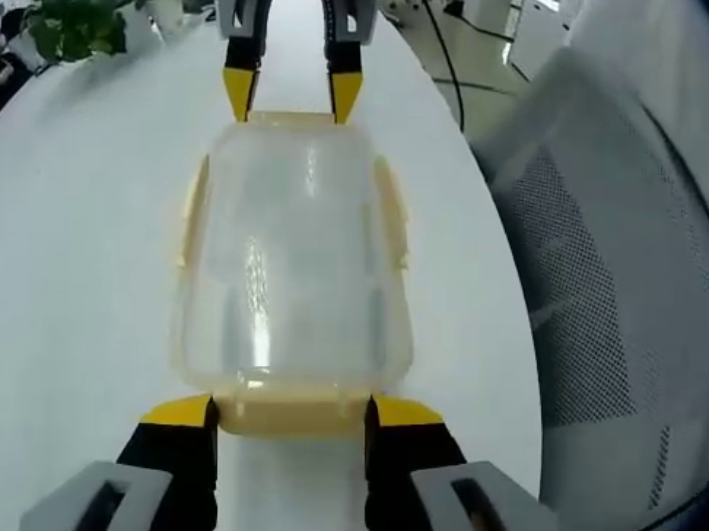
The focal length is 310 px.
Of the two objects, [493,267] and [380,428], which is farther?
[493,267]

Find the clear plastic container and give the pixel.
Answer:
(292, 264)

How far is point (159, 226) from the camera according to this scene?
243 millimetres

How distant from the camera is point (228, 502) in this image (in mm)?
152

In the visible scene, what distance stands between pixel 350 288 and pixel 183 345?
12.2 cm

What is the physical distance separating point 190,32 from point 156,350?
0.68 meters

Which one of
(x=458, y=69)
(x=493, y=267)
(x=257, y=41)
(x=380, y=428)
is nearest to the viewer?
(x=380, y=428)

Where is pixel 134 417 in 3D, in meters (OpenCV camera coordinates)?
(-0.160, 0.119, 0.169)

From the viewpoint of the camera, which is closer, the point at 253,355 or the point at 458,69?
the point at 253,355

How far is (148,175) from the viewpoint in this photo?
0.27m

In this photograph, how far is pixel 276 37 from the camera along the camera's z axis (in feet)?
1.42

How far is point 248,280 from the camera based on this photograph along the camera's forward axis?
196 mm

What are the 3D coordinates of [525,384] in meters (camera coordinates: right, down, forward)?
(0.138, 0.093, 0.204)

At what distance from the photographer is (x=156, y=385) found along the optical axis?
18.3 cm

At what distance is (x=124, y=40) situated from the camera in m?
0.36

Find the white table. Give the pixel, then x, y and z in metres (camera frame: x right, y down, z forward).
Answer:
(51, 264), at (-0.325, 0.003, 0.214)

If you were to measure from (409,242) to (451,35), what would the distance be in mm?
3103

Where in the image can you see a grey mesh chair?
(606,279)

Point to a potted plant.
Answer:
(95,9)

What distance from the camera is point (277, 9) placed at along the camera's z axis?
51.7 cm

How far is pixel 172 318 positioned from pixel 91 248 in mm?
138
